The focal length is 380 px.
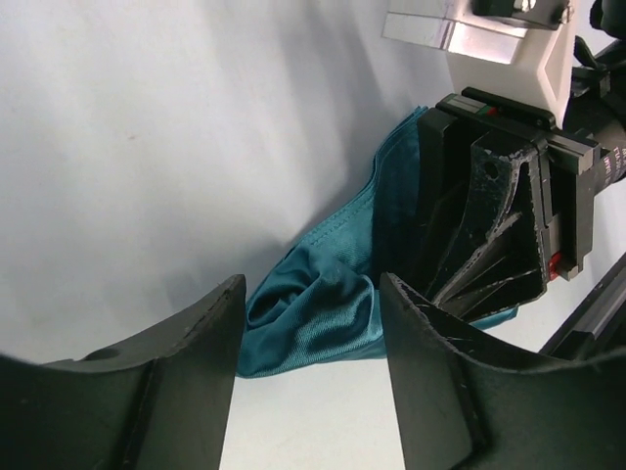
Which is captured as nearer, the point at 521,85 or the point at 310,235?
the point at 521,85

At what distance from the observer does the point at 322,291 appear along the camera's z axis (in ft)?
0.58

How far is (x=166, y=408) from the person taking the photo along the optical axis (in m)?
0.07

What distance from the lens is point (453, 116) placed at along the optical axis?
0.587ft

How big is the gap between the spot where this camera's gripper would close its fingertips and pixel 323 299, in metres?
0.03

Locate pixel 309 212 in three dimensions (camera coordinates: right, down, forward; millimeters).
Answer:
(-4, -14, 207)

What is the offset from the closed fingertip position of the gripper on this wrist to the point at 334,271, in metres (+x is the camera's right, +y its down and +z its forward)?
(0.010, -0.002, 0.034)

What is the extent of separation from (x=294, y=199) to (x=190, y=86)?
2.85 inches

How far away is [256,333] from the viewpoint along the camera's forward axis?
170 millimetres

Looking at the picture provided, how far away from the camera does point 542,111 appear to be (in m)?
0.15

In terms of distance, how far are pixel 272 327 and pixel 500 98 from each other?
14.3cm

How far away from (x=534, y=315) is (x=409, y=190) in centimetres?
20.1

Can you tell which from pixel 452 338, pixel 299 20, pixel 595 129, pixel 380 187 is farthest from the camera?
pixel 380 187

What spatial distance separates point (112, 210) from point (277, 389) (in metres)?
0.11

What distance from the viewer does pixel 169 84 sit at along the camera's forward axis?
0.541 feet

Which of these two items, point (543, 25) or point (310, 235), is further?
point (310, 235)

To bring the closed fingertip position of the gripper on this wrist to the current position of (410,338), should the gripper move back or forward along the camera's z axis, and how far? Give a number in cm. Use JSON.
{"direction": "back", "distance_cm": 4.1}

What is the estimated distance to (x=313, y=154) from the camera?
0.685 feet

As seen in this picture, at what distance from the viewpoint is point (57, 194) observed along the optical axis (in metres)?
0.14

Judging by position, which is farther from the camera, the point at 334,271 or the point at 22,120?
the point at 334,271

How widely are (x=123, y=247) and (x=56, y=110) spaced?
0.06m

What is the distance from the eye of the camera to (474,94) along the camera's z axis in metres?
0.18

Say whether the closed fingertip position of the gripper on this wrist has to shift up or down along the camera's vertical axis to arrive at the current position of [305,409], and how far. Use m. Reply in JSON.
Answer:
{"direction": "down", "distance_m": 0.073}

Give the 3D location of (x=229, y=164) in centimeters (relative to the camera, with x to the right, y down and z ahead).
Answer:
(-4.1, -3.4, 18.0)

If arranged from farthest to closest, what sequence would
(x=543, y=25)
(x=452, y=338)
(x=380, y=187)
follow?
(x=380, y=187), (x=543, y=25), (x=452, y=338)

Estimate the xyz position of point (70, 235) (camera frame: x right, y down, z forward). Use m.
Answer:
(-0.092, -0.001, 0.143)

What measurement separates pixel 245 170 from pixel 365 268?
0.09 metres
